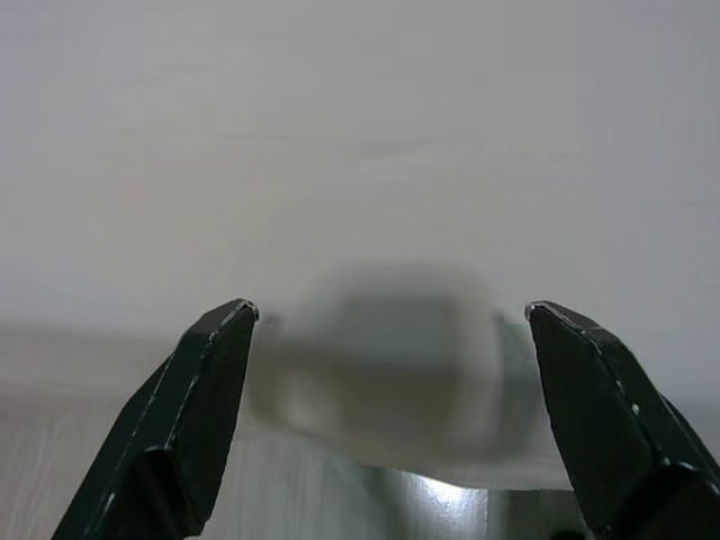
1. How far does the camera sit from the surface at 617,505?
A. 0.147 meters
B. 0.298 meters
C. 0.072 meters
C. 0.072 meters
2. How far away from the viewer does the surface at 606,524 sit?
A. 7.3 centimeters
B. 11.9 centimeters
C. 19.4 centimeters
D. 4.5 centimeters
A. 7.3 centimeters
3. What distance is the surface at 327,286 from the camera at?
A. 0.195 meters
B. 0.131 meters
B. 0.131 meters
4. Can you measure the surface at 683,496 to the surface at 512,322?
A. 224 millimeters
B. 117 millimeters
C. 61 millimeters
C. 61 millimeters
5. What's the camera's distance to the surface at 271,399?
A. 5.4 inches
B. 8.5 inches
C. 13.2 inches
A. 5.4 inches
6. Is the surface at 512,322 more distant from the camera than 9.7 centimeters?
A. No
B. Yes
B. Yes
